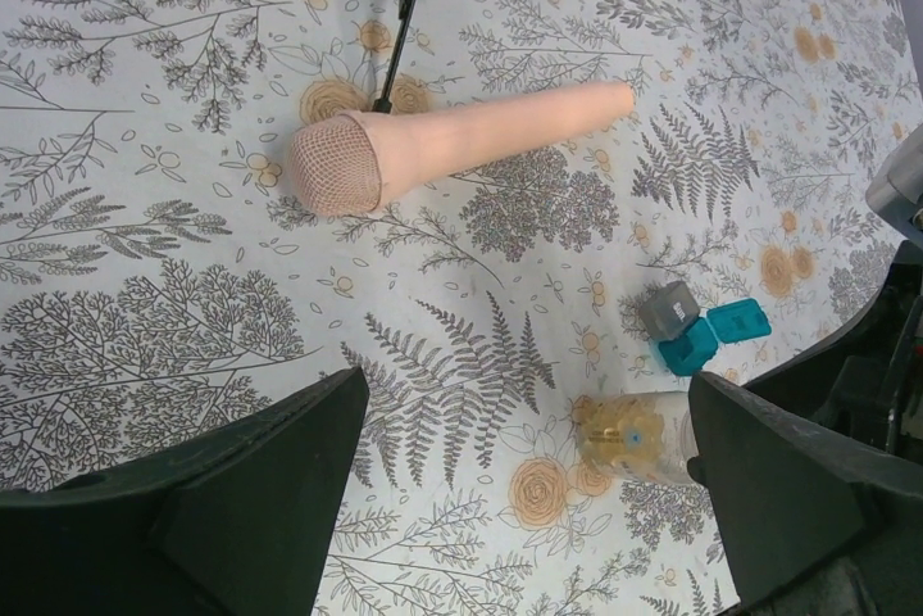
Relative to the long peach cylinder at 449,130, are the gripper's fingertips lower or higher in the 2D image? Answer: Lower.
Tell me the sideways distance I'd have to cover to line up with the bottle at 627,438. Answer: Right 2.0 inches.
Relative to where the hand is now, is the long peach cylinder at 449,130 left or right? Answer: Left.
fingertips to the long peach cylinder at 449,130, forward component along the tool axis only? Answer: 6.9 inches.
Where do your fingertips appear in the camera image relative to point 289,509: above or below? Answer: Above.
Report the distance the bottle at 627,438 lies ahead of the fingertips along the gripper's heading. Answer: 2.2 inches.
